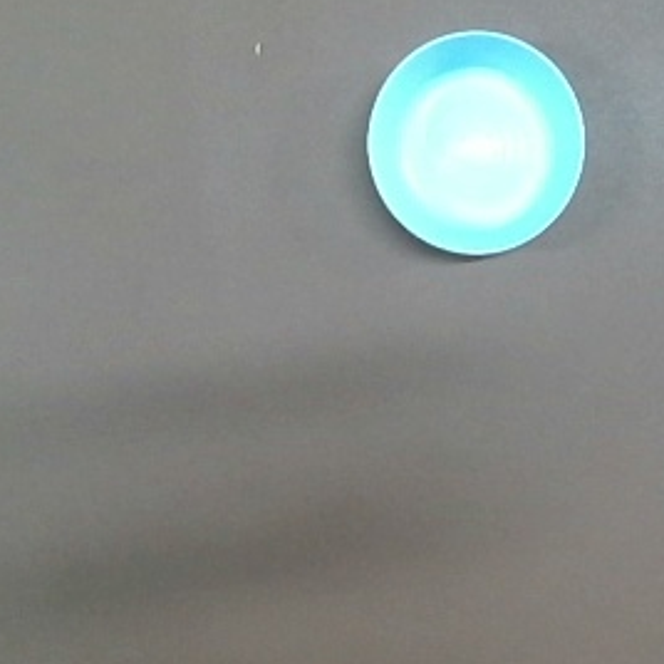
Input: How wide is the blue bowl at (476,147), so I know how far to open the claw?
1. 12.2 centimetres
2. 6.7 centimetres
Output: 1. 12.2 centimetres
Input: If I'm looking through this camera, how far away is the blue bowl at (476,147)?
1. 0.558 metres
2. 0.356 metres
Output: 1. 0.558 metres
